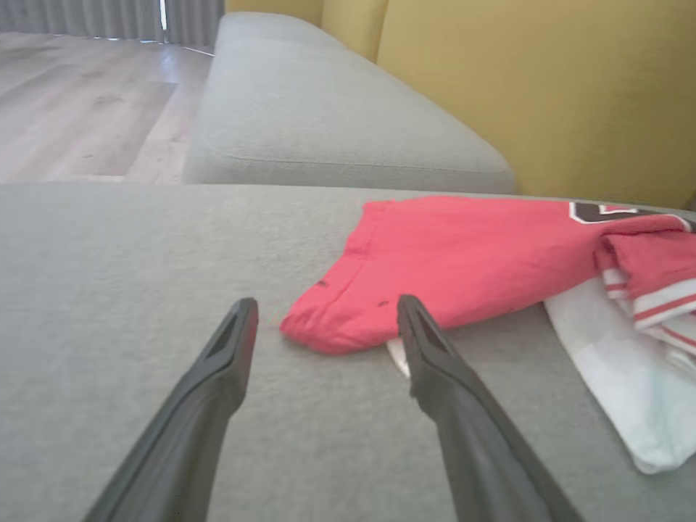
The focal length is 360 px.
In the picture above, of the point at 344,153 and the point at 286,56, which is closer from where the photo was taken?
the point at 344,153

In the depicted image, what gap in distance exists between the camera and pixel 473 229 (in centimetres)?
24.3

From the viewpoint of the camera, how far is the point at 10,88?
5.020 ft

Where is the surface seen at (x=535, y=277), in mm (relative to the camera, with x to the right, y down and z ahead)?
(102, 9, 198)

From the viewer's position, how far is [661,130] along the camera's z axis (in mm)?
551

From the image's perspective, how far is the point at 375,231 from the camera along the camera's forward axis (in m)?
0.258

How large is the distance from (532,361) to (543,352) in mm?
12

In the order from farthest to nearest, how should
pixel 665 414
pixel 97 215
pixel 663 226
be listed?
pixel 97 215, pixel 663 226, pixel 665 414

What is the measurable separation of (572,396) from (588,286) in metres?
0.074

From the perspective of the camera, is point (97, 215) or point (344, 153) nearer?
point (97, 215)

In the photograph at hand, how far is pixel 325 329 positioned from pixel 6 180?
1.257m

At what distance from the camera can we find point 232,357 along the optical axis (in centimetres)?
7.9

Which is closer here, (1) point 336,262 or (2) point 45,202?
(1) point 336,262

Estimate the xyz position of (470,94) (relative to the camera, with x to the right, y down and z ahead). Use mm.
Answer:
(280, -383, 844)

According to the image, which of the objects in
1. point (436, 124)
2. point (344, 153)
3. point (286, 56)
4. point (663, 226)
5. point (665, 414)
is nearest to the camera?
point (665, 414)

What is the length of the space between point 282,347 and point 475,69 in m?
0.858

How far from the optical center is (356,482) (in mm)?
141

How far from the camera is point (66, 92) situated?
160.2 cm

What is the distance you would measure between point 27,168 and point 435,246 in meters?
1.322

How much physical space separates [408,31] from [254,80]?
2.247 ft

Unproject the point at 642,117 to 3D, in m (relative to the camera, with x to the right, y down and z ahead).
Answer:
(0.433, -0.211, 0.538)

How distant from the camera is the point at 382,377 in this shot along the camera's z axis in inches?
7.12

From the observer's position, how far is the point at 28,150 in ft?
3.592
